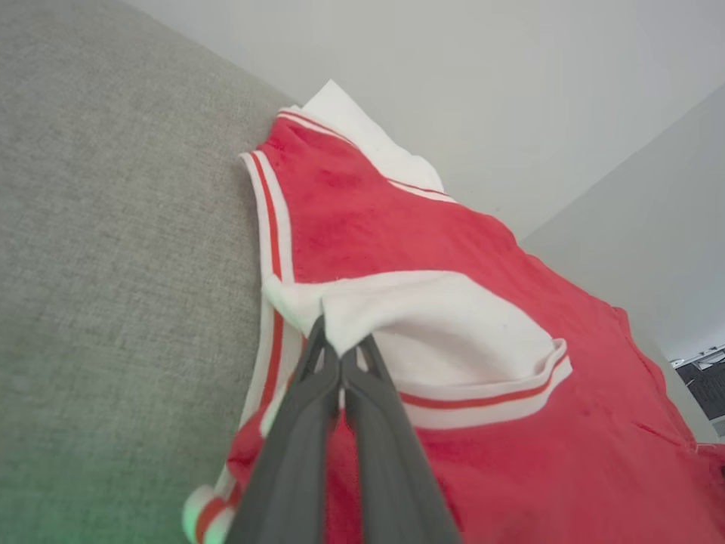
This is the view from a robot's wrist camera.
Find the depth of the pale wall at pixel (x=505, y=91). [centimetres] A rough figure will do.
Maybe 51cm.
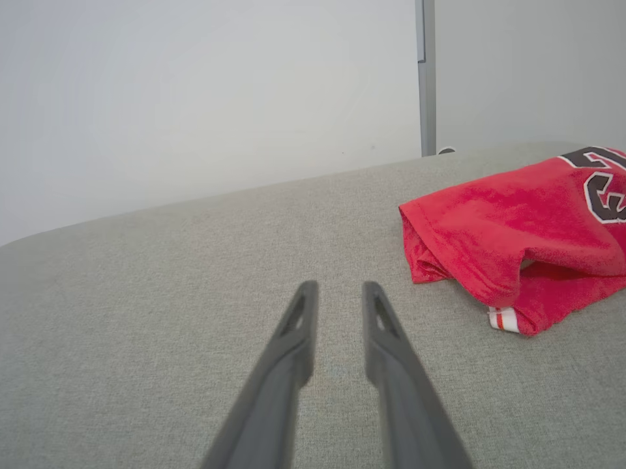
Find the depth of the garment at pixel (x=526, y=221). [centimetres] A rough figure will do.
Maybe 25cm.
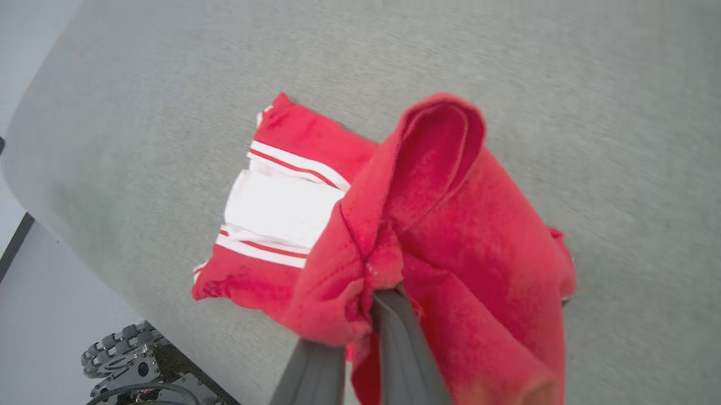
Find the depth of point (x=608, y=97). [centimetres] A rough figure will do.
Maybe 20cm.
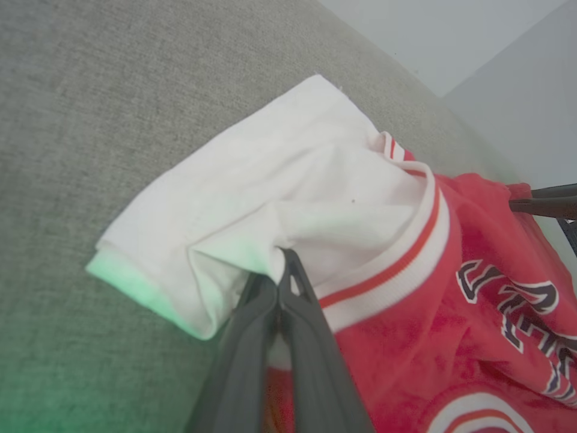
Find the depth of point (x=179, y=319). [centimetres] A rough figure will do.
Maybe 8cm.
